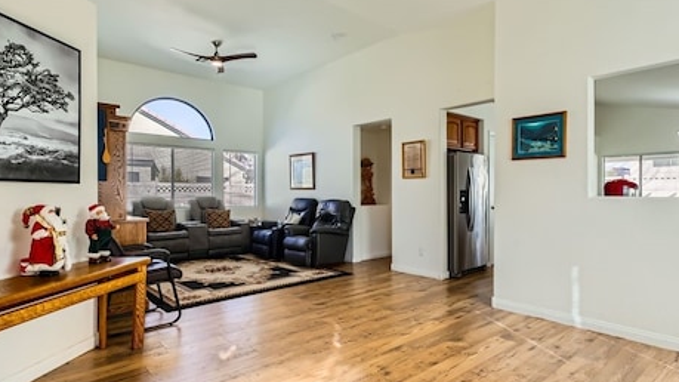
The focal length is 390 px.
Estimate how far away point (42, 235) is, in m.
2.209
